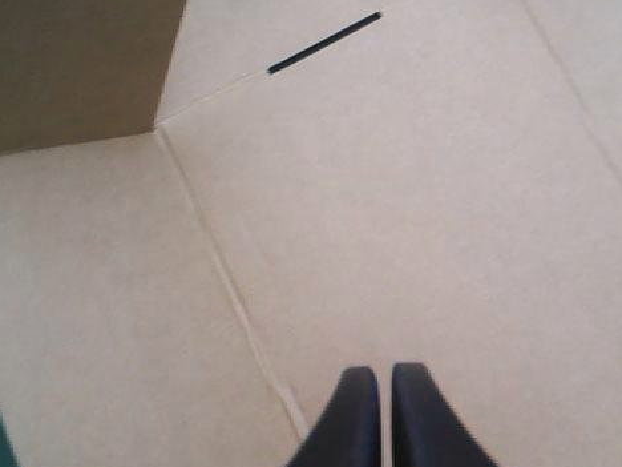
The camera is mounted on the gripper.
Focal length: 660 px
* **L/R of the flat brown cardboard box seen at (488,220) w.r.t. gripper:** right
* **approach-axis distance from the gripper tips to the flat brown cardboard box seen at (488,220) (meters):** 0.19
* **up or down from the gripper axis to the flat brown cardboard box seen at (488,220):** down
